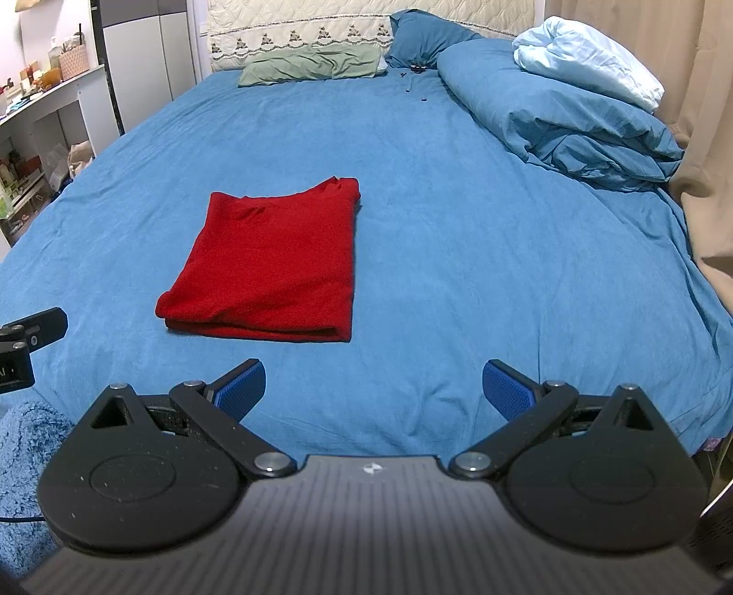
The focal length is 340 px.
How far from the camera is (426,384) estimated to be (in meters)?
0.323

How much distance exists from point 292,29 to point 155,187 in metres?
1.359

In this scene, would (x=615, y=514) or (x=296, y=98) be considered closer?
(x=615, y=514)

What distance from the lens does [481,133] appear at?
74.4cm

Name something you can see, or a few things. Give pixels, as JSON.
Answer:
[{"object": "beige curtain", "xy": [696, 92]}]

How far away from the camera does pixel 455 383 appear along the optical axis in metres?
0.324

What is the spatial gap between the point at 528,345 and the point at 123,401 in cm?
37.5

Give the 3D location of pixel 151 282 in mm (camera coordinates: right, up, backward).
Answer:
(-314, 8, -416)

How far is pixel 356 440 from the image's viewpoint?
28.5cm

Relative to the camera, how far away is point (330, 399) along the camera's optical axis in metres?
0.313

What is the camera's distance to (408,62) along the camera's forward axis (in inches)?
52.76

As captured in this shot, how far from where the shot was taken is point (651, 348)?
33.4cm

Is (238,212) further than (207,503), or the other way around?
(238,212)

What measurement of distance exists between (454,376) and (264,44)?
1.875 meters

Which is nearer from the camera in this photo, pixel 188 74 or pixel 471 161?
pixel 471 161

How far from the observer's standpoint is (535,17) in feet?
3.861

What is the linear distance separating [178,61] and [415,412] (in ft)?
6.848

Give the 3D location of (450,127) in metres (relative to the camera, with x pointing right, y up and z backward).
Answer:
(0.203, 0.407, -0.783)
